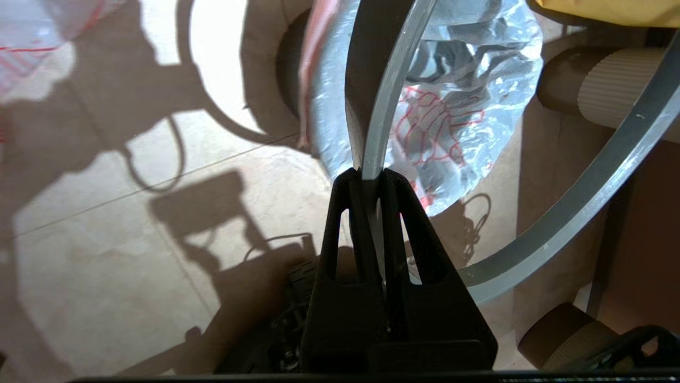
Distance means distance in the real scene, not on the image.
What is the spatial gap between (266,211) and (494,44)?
17.88 inches

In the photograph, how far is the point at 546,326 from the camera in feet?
3.65

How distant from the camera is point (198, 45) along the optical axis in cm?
49.3

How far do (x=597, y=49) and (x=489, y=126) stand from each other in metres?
0.46

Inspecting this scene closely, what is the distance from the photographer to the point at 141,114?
0.50 metres

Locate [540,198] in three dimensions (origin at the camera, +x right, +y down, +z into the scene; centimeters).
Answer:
(57.3, 0.5, 97.9)

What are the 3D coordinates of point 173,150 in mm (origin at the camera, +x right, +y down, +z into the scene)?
(-258, -71, 538)

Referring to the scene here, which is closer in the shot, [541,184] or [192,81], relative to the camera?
[192,81]

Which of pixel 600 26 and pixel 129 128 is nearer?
pixel 129 128

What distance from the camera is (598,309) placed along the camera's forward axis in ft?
3.94

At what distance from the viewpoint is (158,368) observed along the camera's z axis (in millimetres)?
694

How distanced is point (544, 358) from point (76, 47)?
1.38m

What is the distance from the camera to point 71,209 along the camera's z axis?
512mm

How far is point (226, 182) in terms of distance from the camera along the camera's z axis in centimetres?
59.4

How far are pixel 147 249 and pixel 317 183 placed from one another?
31.9 cm

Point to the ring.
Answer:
[611,175]

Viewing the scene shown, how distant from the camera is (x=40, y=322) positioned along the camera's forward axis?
0.56 metres

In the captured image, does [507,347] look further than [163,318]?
Yes
